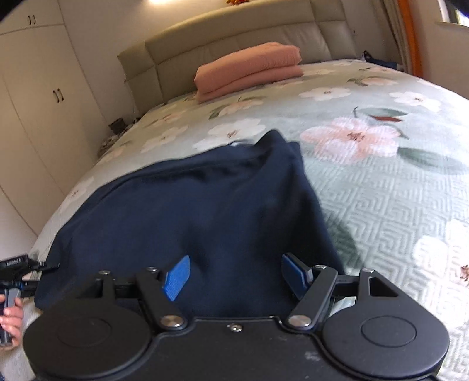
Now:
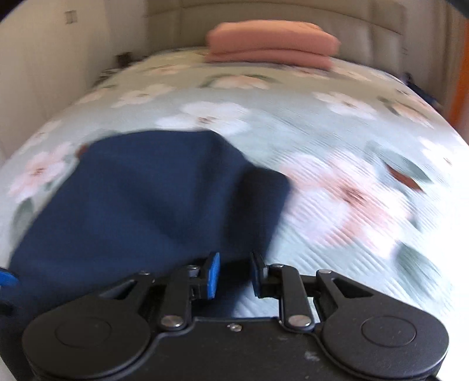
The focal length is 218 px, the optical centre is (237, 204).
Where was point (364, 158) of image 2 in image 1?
[353, 117]
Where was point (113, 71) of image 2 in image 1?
[112, 138]
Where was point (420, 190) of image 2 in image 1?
[400, 120]
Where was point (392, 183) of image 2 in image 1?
[378, 123]
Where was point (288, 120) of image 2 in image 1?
[290, 114]
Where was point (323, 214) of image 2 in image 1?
[341, 149]
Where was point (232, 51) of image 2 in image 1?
[219, 87]
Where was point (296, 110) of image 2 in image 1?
[292, 108]
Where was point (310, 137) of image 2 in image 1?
[311, 118]
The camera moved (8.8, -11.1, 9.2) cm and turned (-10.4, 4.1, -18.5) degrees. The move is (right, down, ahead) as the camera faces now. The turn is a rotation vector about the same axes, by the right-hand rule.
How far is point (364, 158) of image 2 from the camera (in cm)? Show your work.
Match in image 1: (353, 117)
Lens distortion: too large to triangulate
Depth by eye ≈ 33.4 cm
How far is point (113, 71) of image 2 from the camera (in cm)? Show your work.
Match in image 1: (112, 138)
Lens distortion: too large to triangulate
Depth by eye ≈ 133.5 cm
